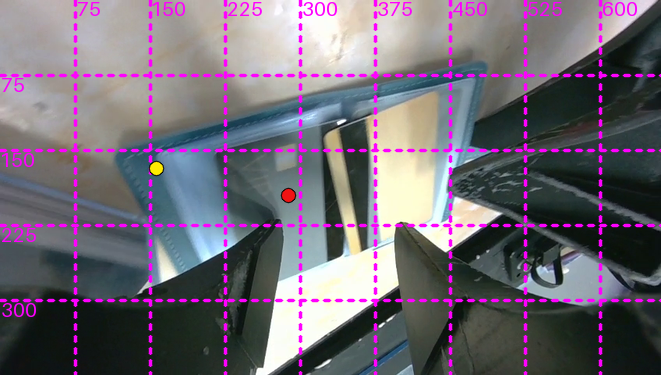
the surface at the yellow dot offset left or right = 6.5cm left
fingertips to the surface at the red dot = 2.7cm
